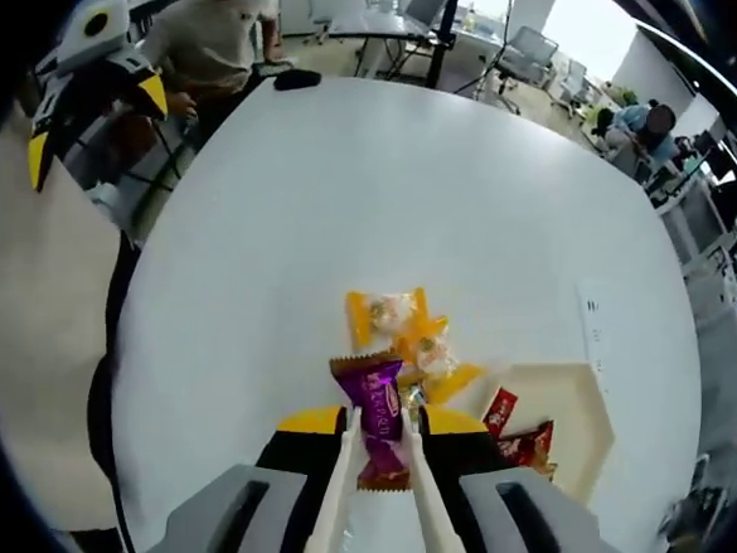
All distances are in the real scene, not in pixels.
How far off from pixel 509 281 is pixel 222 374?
312mm

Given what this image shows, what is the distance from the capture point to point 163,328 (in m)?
0.215

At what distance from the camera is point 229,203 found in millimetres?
289

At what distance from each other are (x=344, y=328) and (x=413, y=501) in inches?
6.84

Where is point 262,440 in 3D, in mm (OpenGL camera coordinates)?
(-92, -138, -183)

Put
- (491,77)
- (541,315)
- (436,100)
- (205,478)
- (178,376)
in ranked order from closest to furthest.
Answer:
(205,478), (178,376), (541,315), (436,100), (491,77)

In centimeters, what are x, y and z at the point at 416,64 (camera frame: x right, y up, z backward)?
(49.0, 235.0, -223.1)

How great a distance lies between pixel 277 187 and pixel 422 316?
23.0 centimetres

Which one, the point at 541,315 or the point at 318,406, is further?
the point at 541,315

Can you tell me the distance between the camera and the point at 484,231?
0.988 feet

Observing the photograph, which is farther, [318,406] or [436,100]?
[436,100]

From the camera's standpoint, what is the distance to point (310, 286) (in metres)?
0.250

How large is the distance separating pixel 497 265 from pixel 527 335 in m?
0.088

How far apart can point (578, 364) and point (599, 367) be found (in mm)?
88

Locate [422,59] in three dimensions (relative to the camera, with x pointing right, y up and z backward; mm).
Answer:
(604, 2609, -2368)

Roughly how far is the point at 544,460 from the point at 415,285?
22.6cm

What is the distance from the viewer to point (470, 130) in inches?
16.16

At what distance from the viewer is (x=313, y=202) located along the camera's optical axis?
11.71 inches

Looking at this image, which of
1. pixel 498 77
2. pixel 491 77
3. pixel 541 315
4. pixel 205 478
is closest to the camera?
pixel 205 478

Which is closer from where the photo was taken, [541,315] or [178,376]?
[178,376]

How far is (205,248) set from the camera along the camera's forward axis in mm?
259

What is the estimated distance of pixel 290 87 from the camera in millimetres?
428

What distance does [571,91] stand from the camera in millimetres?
2176
